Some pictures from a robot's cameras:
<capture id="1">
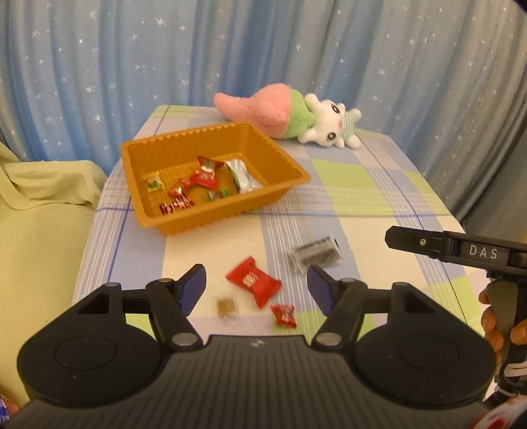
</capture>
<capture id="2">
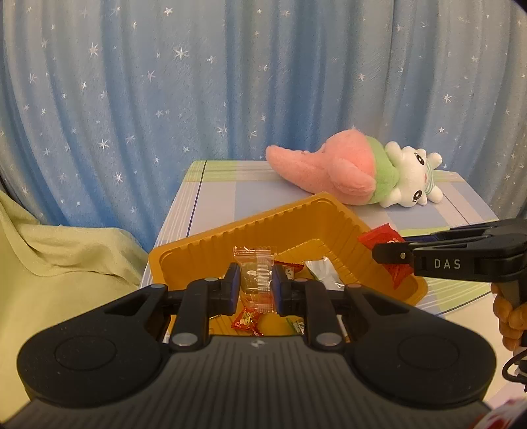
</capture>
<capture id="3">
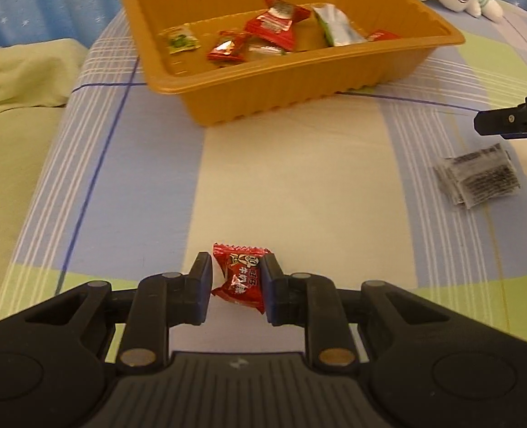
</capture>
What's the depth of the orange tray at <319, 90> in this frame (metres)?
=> 0.255
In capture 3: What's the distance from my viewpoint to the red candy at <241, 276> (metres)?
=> 0.161
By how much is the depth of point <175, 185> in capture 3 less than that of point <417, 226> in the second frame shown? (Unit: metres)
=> 0.183
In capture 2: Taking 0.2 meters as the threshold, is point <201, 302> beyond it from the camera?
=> no
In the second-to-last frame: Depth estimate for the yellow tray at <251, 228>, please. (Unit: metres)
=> 0.320
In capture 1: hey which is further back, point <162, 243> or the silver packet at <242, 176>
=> silver packet at <242, 176>
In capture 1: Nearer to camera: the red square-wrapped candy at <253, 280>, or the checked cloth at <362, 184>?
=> red square-wrapped candy
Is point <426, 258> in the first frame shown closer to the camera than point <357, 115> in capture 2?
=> yes
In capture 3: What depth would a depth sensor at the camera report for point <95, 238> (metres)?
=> 0.202
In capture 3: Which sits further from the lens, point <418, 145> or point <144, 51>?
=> point <418, 145>
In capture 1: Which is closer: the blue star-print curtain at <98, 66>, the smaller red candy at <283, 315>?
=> smaller red candy
